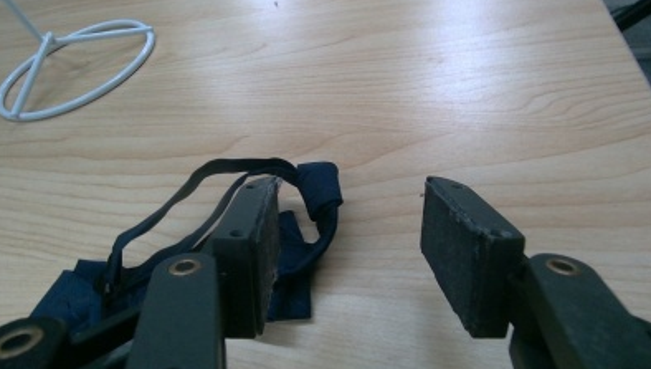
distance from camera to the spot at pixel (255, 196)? Around 3.6 inches
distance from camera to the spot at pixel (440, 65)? Around 8.2 inches
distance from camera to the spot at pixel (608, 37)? Around 7.7 inches
